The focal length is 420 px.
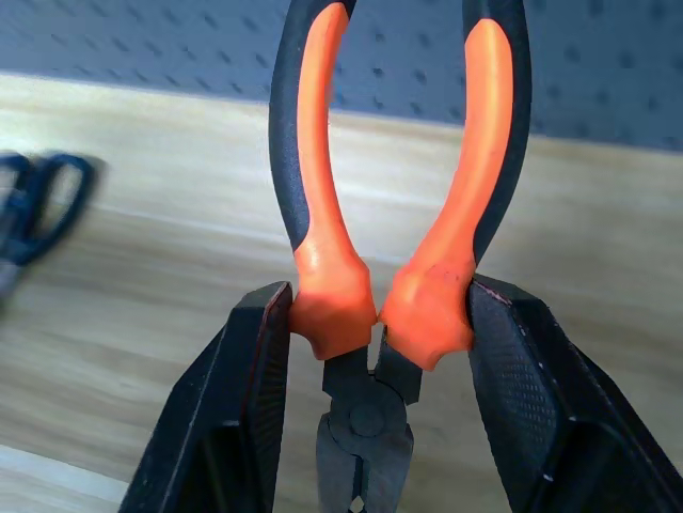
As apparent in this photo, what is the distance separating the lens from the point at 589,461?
6.0cm

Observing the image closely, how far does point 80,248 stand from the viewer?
0.249m

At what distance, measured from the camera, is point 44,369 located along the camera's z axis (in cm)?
22.7

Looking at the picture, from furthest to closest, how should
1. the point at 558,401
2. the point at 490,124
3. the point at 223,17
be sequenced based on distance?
the point at 223,17, the point at 490,124, the point at 558,401

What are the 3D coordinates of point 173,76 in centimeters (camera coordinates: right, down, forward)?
(-10.5, -11.5, 26.7)

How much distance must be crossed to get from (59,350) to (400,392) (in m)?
0.217

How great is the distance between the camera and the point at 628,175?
9.07 inches

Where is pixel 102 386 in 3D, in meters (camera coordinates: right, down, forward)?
(-0.124, 0.069, 0.220)

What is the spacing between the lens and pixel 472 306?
9.0cm

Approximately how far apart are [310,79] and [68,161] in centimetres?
24.3

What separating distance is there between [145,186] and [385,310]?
0.229 m

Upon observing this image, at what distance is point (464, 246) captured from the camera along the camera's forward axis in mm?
88

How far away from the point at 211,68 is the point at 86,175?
0.107 metres

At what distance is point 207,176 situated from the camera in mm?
266

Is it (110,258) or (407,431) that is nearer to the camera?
(407,431)

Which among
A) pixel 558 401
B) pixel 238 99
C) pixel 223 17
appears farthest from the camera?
pixel 238 99

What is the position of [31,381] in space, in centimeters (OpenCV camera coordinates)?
(-16.7, 6.8, 22.6)

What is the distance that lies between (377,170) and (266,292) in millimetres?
178

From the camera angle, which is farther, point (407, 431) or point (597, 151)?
point (597, 151)

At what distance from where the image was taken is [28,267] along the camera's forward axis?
246 millimetres

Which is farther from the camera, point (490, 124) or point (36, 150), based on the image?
point (36, 150)

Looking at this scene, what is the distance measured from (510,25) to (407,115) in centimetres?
16.8

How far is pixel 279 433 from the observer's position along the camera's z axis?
0.080 metres
